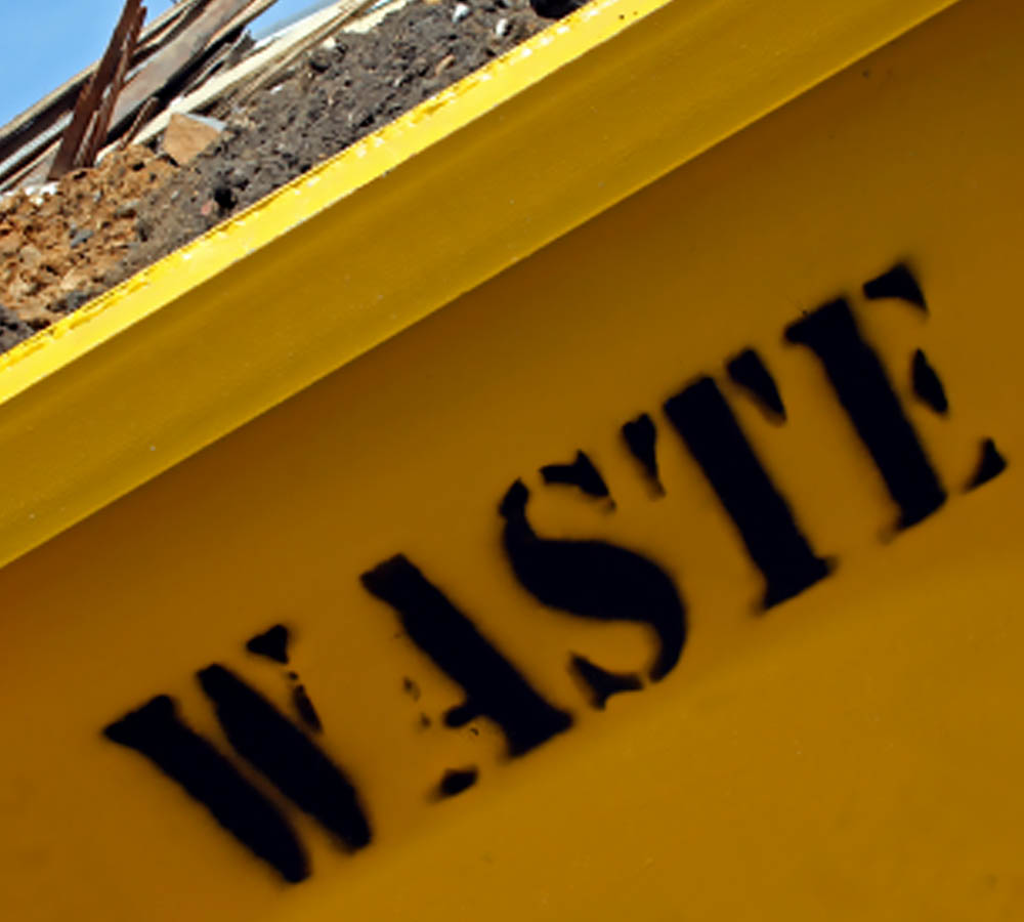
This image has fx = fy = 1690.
To grasp the broken concrete chunk, what opening width is needed? No need to be exact. Spell it out. ten centimetres
How far back from the lens is the broken concrete chunk? No need to be exact. Spell it out. two hundred sixty-two centimetres
